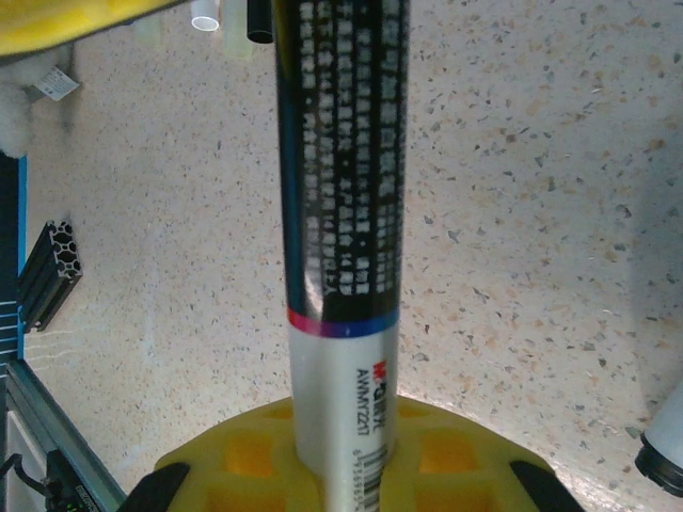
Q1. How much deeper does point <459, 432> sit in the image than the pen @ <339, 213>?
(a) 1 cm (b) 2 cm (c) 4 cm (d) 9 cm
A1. (b)

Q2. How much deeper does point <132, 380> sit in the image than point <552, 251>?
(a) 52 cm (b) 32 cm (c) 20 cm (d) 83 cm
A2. (c)

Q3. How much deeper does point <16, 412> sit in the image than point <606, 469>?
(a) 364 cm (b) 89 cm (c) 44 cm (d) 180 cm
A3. (c)

